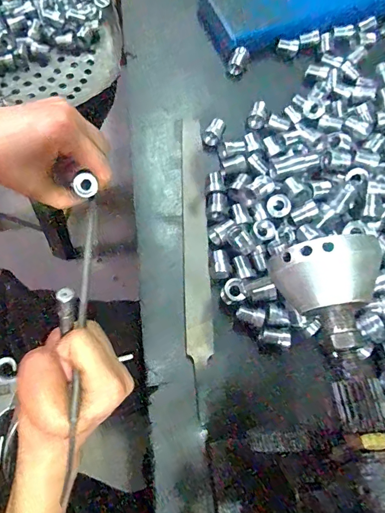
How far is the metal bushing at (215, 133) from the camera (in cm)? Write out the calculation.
Edges: (223, 120), (204, 147)
Actual span ≈ 3.4 cm
Span in the image = √((223 - 204)² + (147 - 120)²) = 33 px
Focal length ≈ 390 px
Depth = focal length · actual span / span in the image = 390 · 3.4 / 33 = 40.2 cm
